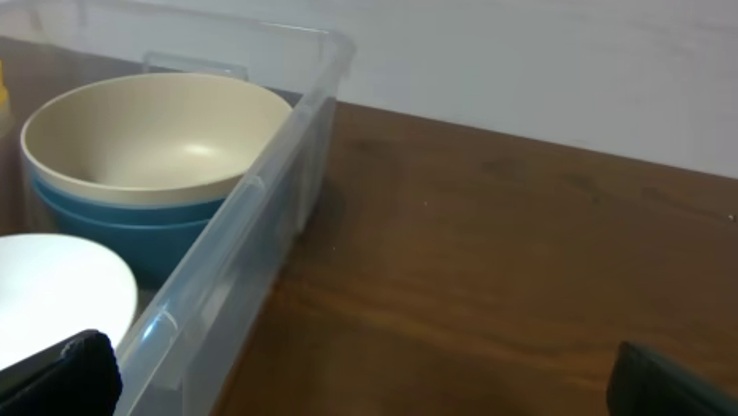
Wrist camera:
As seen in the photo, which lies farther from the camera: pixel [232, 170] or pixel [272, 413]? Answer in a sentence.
In terms of distance to the camera, between pixel [232, 170] and pixel [272, 413] the larger belongs to pixel [232, 170].
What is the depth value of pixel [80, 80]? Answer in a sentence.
Measured from the camera, pixel [80, 80] is 44.2 cm away.
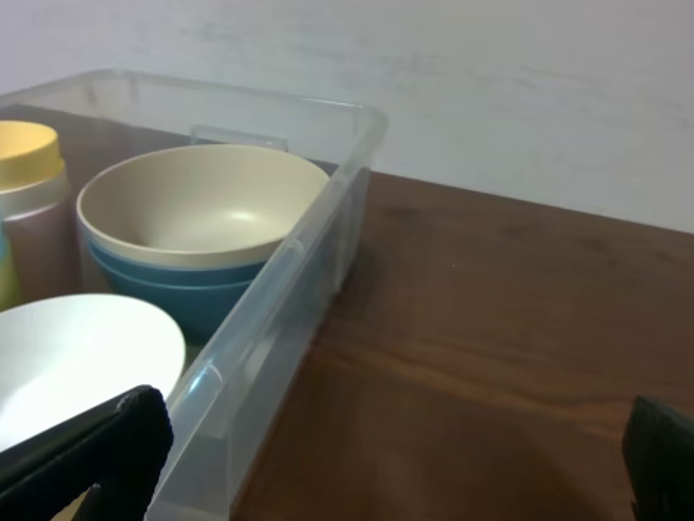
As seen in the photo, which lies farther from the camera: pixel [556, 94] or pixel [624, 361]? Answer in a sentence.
In terms of distance to the camera, between pixel [556, 94] and pixel [624, 361] the larger belongs to pixel [556, 94].
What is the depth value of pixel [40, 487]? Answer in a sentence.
Measured from the camera, pixel [40, 487] is 6.9 cm away.
